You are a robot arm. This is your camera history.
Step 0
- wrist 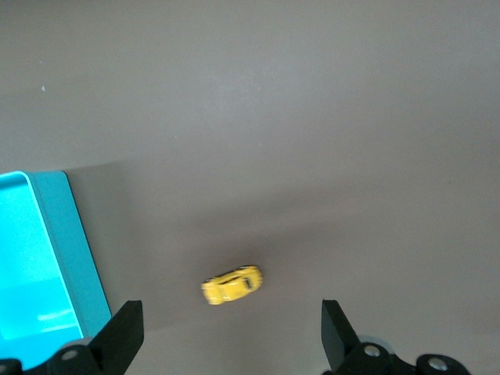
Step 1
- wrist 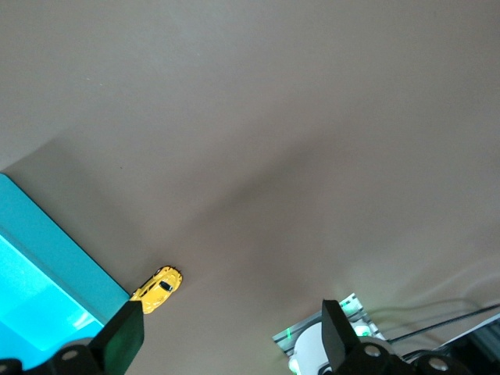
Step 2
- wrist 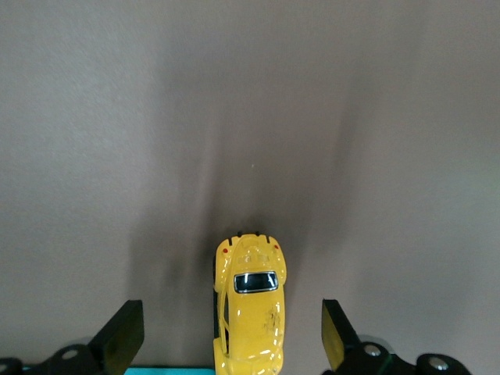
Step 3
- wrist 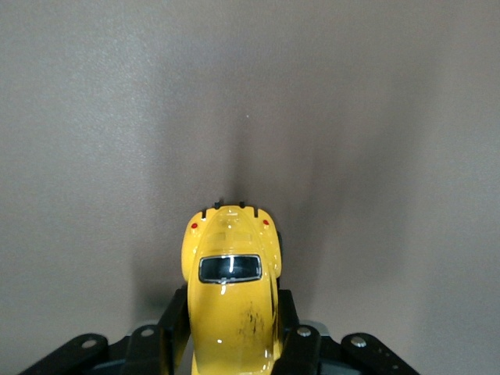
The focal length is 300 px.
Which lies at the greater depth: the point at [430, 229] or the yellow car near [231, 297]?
The point at [430, 229].
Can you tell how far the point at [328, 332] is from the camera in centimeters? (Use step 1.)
Approx. 13.5 centimeters.
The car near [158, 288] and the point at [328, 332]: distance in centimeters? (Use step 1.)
Approx. 44.8 centimeters.
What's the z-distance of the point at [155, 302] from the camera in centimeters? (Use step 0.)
Approx. 58.6 centimeters.
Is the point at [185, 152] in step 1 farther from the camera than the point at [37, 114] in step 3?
Yes.
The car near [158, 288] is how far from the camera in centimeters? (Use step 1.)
Approx. 52.3 centimeters.
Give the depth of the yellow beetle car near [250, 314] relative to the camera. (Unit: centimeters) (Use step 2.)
Approx. 16.8 centimeters.
